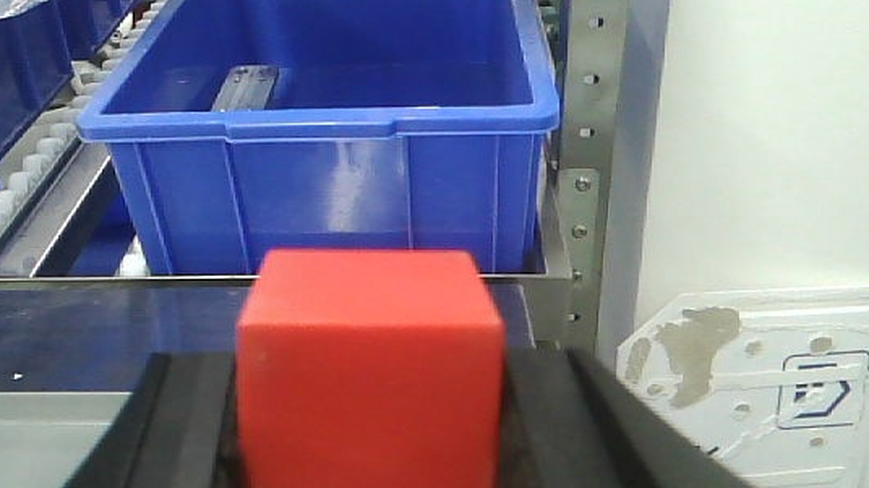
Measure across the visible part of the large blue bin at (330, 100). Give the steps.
Real size ≈ 34.4 cm
Endpoints: (91, 103), (556, 98)
Size in the image = √((556 - 91)² + (103 - 98)²) = 465 px
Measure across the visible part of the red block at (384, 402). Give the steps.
Real size ≈ 3.2 cm
Endpoints: (236, 401), (499, 404)
Size in the image = √((499 - 236)² + (404 - 401)²) = 263 px
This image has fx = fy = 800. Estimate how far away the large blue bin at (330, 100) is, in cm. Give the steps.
Distance from the camera = focal length × real size / size in the image = 800 × 34.4 / 465 = 59.2 cm
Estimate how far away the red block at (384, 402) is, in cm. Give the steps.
Distance from the camera = focal length × real size / size in the image = 800 × 3.2 / 263 = 9.7 cm
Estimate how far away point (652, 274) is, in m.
0.874
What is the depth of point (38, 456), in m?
0.470
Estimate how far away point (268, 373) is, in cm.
9.5
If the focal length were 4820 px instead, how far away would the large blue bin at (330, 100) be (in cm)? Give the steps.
Distance from the camera = focal length × real size / size in the image = 4820 × 34.4 / 465 = 356.6 cm
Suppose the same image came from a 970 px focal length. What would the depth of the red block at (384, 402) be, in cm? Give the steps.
Distance from the camera = focal length × real size / size in the image = 970 × 3.2 / 263 = 11.8 cm
